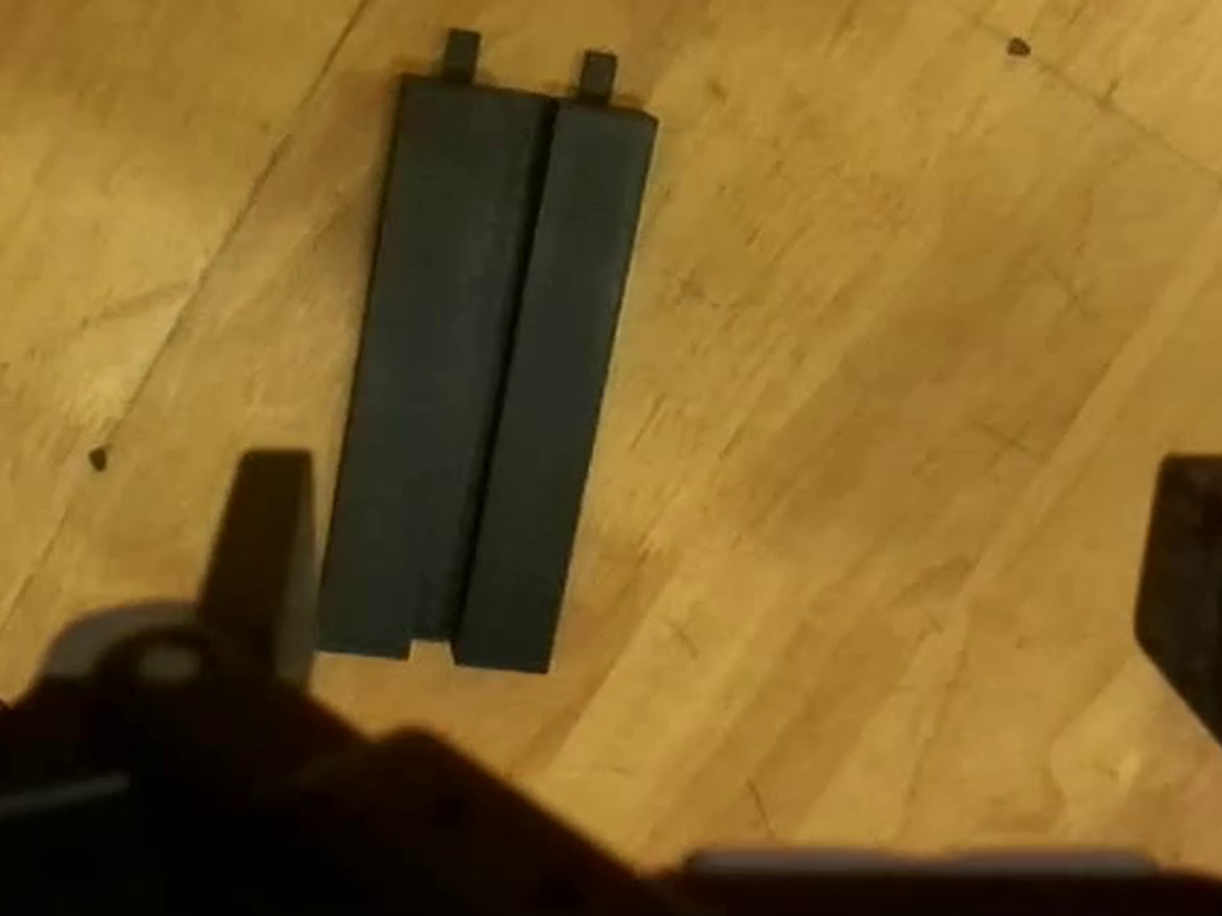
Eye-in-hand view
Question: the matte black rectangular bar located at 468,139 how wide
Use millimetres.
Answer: about 38mm

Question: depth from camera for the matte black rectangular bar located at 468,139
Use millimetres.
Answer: about 393mm

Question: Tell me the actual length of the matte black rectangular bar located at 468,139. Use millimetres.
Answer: about 155mm

